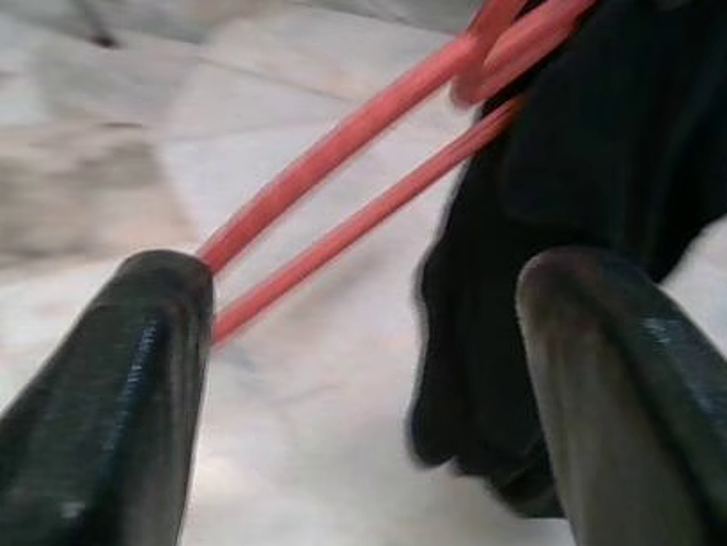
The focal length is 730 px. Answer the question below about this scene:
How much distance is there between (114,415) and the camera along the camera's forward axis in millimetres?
61

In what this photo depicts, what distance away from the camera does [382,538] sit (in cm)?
80.9

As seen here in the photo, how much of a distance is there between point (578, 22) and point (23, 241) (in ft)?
3.131

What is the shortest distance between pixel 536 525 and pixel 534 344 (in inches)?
31.45

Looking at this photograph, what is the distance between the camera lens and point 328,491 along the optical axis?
831 mm

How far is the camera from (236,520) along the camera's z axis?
0.805 metres

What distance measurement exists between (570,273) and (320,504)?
0.783 m

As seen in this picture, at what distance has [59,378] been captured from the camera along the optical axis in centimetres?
6.4

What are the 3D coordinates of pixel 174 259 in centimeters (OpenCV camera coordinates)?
(-2.5, -0.2, 9.3)

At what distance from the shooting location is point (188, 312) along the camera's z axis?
0.082 metres

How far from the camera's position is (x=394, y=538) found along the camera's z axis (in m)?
0.811

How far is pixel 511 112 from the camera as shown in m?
0.279

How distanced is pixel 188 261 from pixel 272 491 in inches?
30.67

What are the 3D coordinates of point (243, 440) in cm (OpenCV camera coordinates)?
(-14.3, 19.9, 85.5)

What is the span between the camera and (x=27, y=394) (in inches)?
2.53

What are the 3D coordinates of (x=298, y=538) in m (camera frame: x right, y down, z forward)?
(-0.072, 0.293, 0.800)
